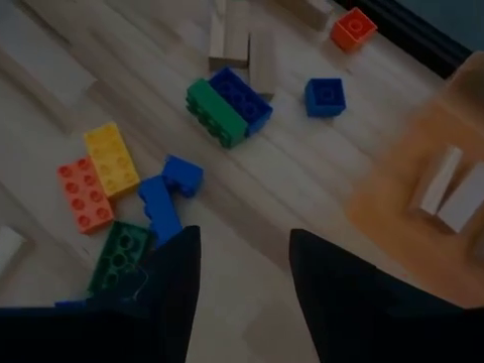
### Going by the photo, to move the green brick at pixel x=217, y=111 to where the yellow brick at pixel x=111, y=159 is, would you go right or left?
left

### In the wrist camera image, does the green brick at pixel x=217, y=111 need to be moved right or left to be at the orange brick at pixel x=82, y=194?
left

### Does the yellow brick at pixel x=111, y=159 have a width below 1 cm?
no

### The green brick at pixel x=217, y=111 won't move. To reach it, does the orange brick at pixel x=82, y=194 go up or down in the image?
up

